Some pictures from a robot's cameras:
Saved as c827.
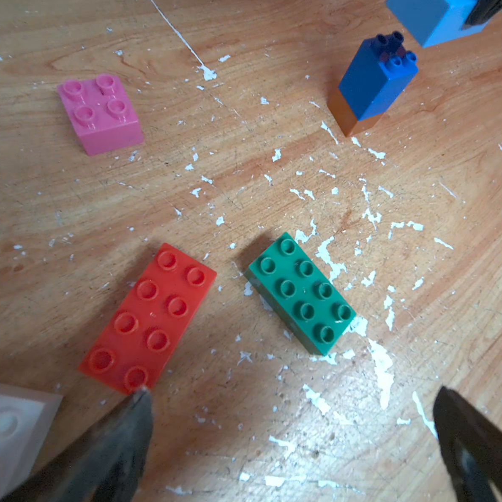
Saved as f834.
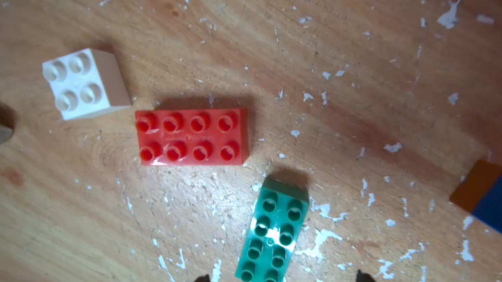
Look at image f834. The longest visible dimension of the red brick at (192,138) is 6.5 centimeters.
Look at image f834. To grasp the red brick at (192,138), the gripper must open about 3.1 centimeters.
